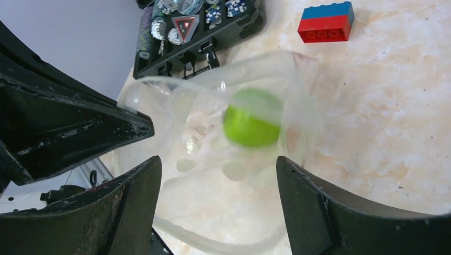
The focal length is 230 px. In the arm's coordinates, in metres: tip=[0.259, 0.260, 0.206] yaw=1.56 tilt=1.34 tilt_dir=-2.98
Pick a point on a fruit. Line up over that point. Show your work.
Fruit: pixel (252, 115)
Spot straight below the gripper: (309, 194)
Error right in the picture ≈ -0.035 m
Error up in the picture ≈ 0.091 m
Picture right, in the arm's axes = (cos(yaw), sin(yaw)) = (cos(1.56), sin(1.56)) = (0.011, 1.000)
Picture up, in the arm's axes = (-sin(yaw), cos(yaw)) = (-1.000, 0.011)
Move = error right × picture right + error up × picture up = -0.035 × (0.011, 1.000) + 0.091 × (-1.000, 0.011) = (-0.091, -0.034) m
Target = tip + move = (0.259, 0.260) + (-0.091, -0.034) = (0.168, 0.226) m
Length of the move = √((-0.091)² + (-0.034)²) = 0.097 m
Already lined up (within 0.02 m)? 0.097 ≥ 0.02, so no
